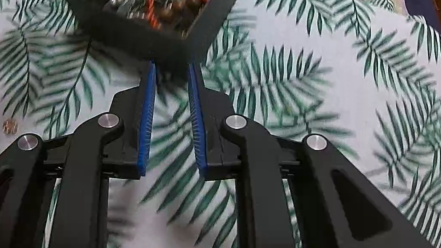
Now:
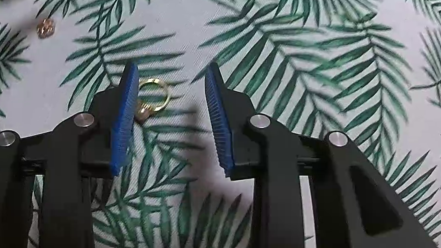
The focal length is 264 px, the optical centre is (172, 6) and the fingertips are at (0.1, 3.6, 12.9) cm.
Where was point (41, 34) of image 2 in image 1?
[7, 132]
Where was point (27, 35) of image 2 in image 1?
out of view
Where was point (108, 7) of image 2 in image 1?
[58, 111]
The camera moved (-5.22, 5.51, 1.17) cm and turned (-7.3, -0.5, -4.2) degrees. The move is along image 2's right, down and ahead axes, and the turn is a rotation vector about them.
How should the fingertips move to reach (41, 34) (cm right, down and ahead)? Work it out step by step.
In image 1: (7, 132)
Lens distortion: too large to triangulate
Depth ≈ 18.2 cm
Right of the camera ≈ -9.9 cm
Down from the camera ≈ 2.2 cm
Offset = (right, down, depth) - fingertips = (-9.9, 2.2, 18.2) - (0.1, 3.6, 12.9) = (-10.0, -1.4, 5.3) cm
Between the fingers? no
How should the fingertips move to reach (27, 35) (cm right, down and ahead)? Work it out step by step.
In image 1: out of view, so can't triangulate
Depth ≈ 18.3 cm
Right of the camera ≈ -11.3 cm
Down from the camera ≈ 2.3 cm
Offset = (right, down, depth) - fingertips = (-11.3, 2.3, 18.3) - (0.1, 3.6, 12.9) = (-11.4, -1.3, 5.4) cm
Between the fingers? no
